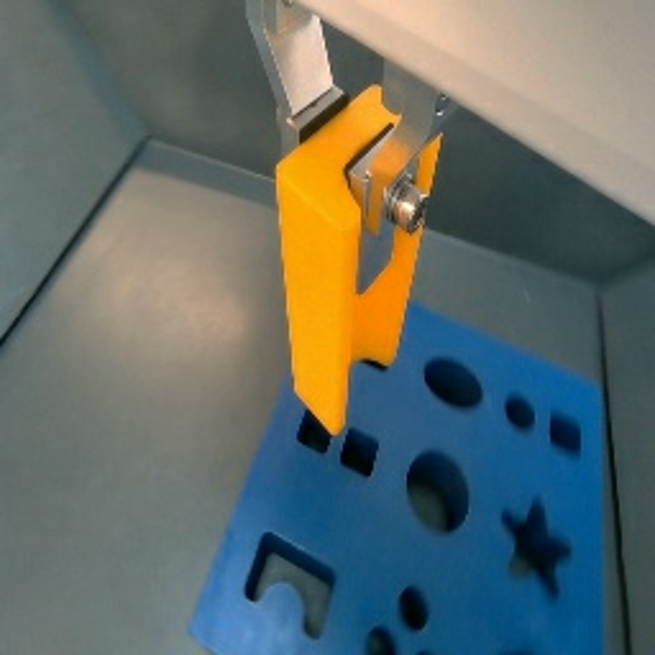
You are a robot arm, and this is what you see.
(1) What's the camera depth reading for the spot at pixel (19,323), in inches? Leave out the unit.
Solution: 14.6
(2) How far back from the lens is the spot at pixel (116,523), in inches? Leave out the unit.
Solution: 11.7
(3) Which one is more distant from the lens: the spot at pixel (134,29) or the spot at pixel (474,405)?
Solution: spot at pixel (134,29)
(4) please estimate depth for the spot at pixel (507,193)
[inches] Leave out the unit.
Solution: 15.5
(5) I'm wondering how far the spot at pixel (507,193) is from the spot at pixel (134,29). [inches] Leave out the unit.
Solution: 16.0
